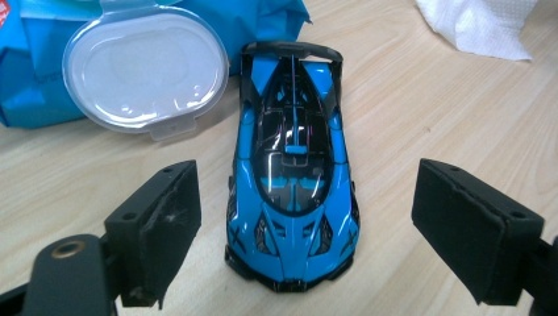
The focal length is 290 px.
Input: Depth-wise, the surface at (263, 156) or the surface at (486, 228): which comes first?
A. the surface at (263, 156)
B. the surface at (486, 228)
Output: B
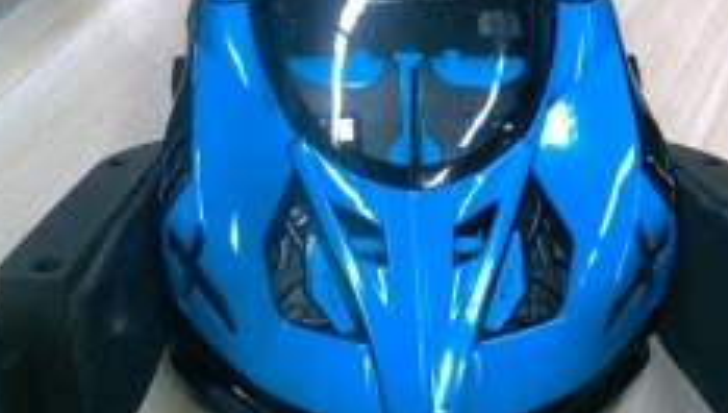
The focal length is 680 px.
Input: Depth-wise, the surface at (114, 132) or the surface at (376, 183): which comes first?
A. the surface at (114, 132)
B. the surface at (376, 183)
Output: B
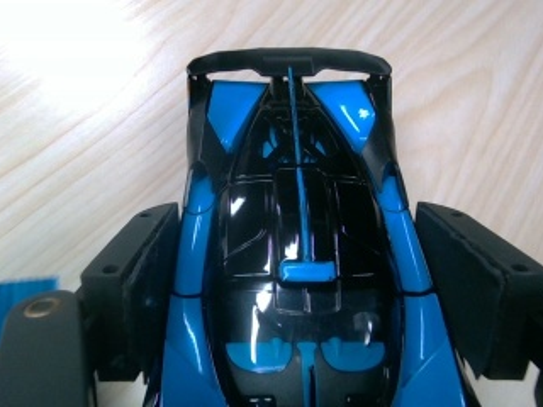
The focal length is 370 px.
Input: Depth-wise, the surface at (102, 60) or the surface at (360, 189): which comes first?
A. the surface at (102, 60)
B. the surface at (360, 189)
Output: B
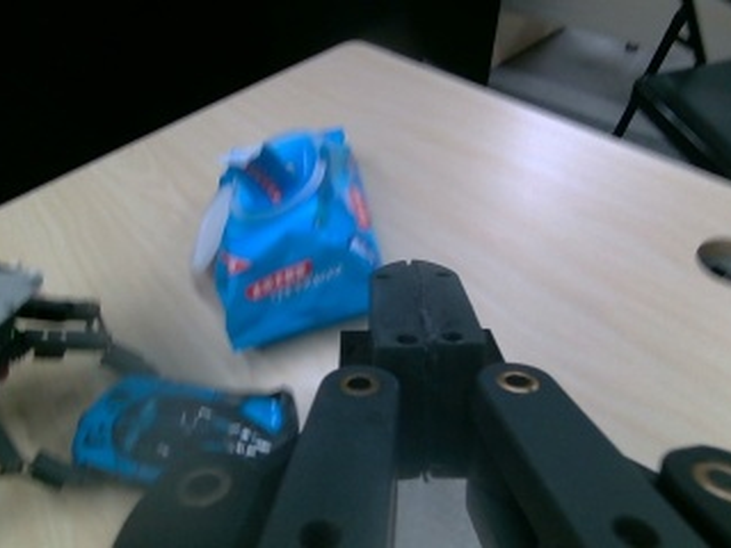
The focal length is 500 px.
Input: Depth-wise, the surface at (647, 323) or the surface at (713, 49): which comes first?
A. the surface at (647, 323)
B. the surface at (713, 49)
Output: A
